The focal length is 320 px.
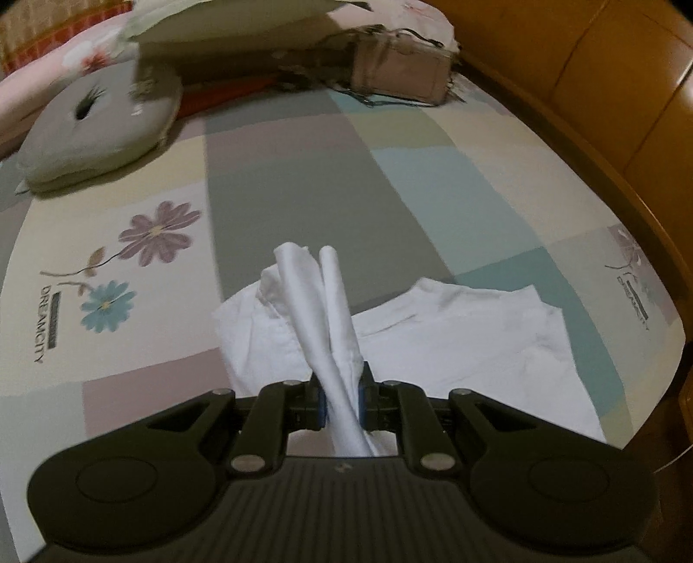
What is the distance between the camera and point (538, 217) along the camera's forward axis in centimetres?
39.5

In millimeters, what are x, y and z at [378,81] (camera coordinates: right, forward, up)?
(67, 535, 412)

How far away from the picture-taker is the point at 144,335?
25.7 cm

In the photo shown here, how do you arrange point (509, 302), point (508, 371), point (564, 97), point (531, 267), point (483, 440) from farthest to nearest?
point (564, 97) → point (531, 267) → point (509, 302) → point (508, 371) → point (483, 440)

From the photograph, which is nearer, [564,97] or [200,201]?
[200,201]

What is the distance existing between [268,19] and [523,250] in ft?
1.880

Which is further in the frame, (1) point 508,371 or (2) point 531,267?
(2) point 531,267

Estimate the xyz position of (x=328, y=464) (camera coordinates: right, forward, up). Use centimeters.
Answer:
(-0.3, 6.1, -3.6)

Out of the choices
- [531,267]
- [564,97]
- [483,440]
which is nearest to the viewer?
[483,440]

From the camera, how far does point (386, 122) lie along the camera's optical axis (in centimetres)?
47.4

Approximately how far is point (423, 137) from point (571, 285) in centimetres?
31.3

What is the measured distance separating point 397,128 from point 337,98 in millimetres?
133

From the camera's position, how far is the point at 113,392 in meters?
0.223

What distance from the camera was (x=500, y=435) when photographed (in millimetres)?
63

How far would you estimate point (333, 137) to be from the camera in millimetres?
432

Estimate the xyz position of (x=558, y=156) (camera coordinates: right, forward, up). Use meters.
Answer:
(0.443, 0.519, 0.281)

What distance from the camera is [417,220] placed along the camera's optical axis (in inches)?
14.15

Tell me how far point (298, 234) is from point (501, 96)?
0.704 m

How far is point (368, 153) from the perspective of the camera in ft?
1.377

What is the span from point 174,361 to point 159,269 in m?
0.105

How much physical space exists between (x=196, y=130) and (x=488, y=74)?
0.748 m

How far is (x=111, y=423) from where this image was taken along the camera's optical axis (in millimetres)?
208

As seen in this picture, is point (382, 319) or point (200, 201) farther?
point (200, 201)
